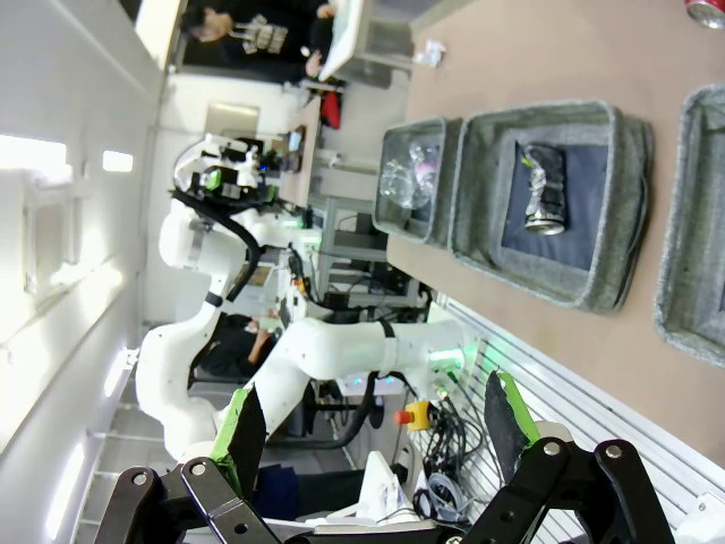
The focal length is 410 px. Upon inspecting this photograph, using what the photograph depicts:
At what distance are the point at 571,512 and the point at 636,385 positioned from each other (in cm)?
35.2

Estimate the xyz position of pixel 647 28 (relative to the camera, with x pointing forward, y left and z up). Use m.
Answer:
(0.332, -0.332, 0.294)

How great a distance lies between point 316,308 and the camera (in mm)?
2302

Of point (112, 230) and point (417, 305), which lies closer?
point (417, 305)

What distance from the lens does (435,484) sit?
0.925 meters

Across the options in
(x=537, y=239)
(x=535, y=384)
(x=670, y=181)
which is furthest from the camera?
(x=535, y=384)

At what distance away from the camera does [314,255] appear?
214.9cm

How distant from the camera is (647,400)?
352mm

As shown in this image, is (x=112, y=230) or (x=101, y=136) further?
(x=112, y=230)

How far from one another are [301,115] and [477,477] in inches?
86.04

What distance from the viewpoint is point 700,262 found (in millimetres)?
293

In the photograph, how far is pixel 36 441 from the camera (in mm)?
2016

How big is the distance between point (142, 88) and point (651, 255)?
5400 mm

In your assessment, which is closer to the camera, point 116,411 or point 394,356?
point 394,356

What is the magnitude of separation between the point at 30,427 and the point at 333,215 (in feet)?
7.838

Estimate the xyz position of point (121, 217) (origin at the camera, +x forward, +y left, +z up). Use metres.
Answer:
(3.980, 2.611, 0.713)

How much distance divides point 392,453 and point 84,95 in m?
3.832

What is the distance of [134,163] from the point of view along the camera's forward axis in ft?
14.154

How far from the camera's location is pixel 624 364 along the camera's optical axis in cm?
38.8

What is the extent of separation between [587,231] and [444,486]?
714mm

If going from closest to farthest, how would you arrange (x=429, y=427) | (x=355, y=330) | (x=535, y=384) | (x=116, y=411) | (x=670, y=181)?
(x=670, y=181)
(x=535, y=384)
(x=355, y=330)
(x=429, y=427)
(x=116, y=411)

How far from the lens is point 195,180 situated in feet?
2.290

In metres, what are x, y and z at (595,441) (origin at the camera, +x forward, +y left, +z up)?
(0.557, -0.374, -0.254)
